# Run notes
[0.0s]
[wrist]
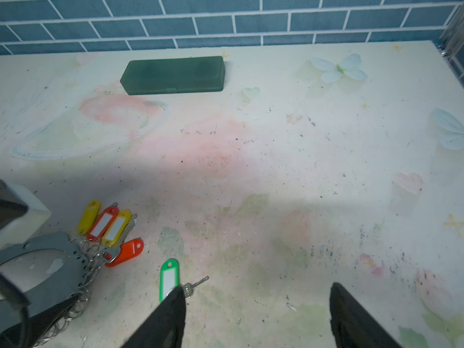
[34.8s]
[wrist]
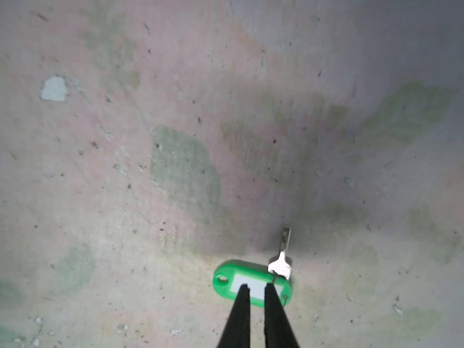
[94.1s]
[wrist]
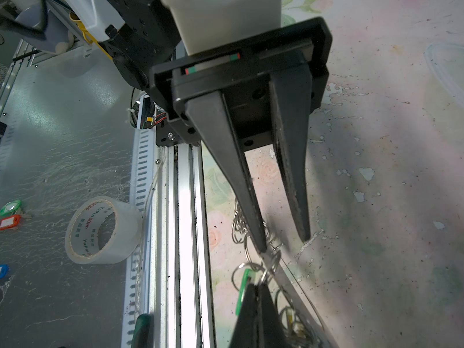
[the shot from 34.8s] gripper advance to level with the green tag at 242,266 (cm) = 2
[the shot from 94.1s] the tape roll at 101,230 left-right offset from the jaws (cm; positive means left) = +26
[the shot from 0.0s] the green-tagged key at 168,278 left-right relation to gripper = left
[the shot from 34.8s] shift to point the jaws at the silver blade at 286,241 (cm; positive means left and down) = -2, -1
